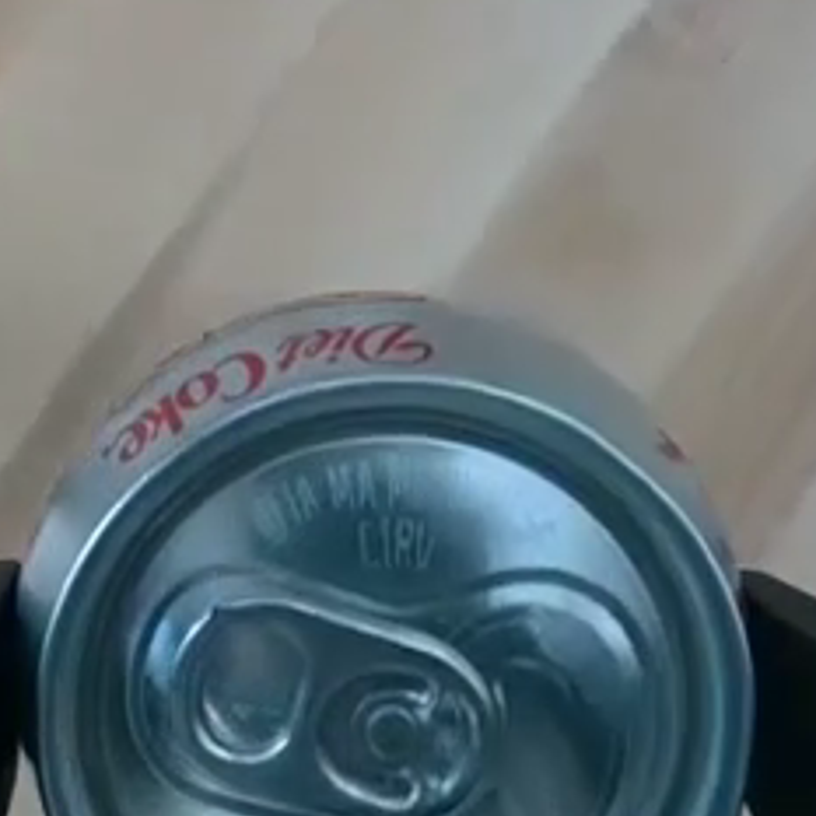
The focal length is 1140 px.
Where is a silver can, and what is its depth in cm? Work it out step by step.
Pixel: (386, 656)
Endpoints: (29, 667), (747, 667)
Size in pixels = 747 - 29 = 718 px
Physical size ≈ 5.5 cm
Depth = focal length × physical size / size in pixels = 1140 × 5.5 / 718 = 8.7 cm
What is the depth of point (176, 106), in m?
0.211
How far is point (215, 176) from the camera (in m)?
0.211
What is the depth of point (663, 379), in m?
0.212
